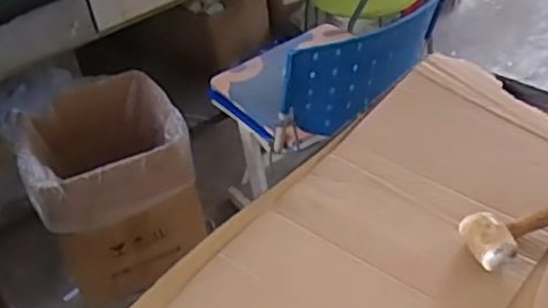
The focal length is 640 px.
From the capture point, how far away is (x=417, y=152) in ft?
2.728

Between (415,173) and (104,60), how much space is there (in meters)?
1.619

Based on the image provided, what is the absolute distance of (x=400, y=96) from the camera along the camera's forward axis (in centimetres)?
88.4

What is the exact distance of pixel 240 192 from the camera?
1939 mm

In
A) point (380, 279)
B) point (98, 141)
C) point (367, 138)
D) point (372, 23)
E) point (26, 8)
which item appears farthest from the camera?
point (372, 23)

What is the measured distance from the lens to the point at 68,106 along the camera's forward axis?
5.691ft

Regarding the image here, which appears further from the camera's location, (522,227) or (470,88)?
(470,88)

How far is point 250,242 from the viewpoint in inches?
28.86

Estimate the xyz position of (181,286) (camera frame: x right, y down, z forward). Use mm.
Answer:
(-99, 143, 692)

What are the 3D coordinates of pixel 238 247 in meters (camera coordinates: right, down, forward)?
(-0.040, 0.105, 0.730)

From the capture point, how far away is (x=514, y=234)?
27.31 inches

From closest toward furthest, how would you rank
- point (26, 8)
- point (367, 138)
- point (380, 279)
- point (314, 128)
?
point (380, 279), point (367, 138), point (314, 128), point (26, 8)

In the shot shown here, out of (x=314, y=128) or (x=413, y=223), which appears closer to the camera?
(x=413, y=223)

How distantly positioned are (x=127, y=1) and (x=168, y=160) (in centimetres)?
53.5

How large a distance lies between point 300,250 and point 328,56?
610 millimetres

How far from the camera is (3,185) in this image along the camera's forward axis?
2144mm

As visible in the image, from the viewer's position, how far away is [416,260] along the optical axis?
0.717m

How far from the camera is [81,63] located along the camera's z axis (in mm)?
2165

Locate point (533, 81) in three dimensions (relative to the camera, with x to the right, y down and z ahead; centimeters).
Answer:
(97.5, -27.3, 241.0)

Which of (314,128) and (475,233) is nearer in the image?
(475,233)

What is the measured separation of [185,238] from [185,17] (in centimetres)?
98.7

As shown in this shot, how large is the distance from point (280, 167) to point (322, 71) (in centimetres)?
34.8

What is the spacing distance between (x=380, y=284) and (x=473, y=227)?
12.0 centimetres
